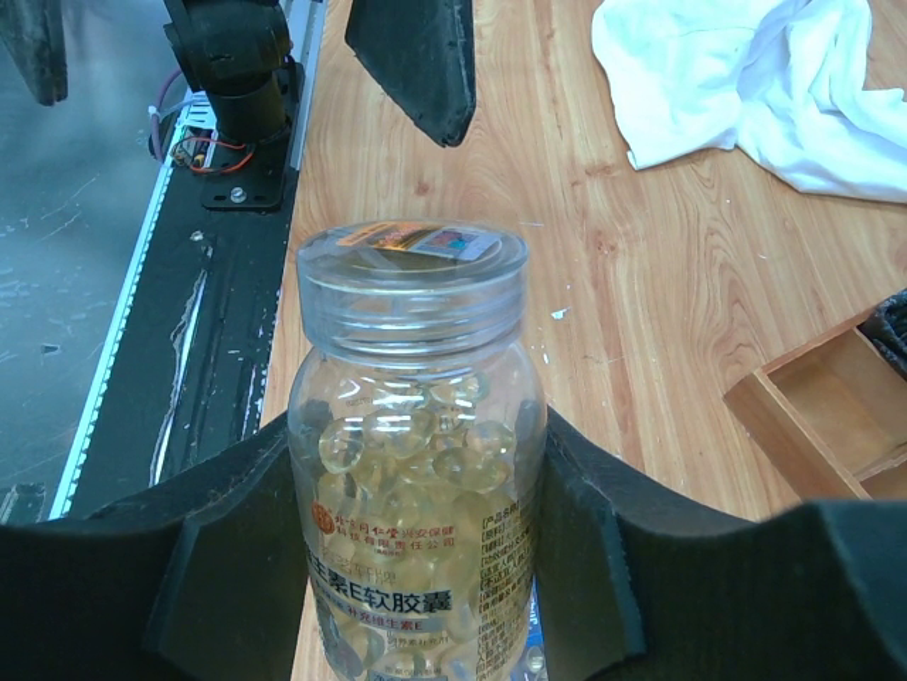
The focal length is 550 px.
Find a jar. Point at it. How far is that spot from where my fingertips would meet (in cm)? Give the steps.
Where the fingertips would meet: at (425, 409), depth ≈ 14.9 cm
Jar: at (417, 403), depth ≈ 8.4 cm
Ahead = object depth - fingertip depth = 8.4 - 14.9 = -6.5 cm
Right of the fingertips ≈ 0.2 cm
Down from the fingertips ≈ -0.9 cm
Straight-line distance = sqrt(ahead^2 + right^2 + down^2) = sqrt((-6.5)^2 + 0.2^2 + (-0.9)^2) = 6.6 cm
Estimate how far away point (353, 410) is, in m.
0.09
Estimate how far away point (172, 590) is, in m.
0.06
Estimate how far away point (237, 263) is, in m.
0.46
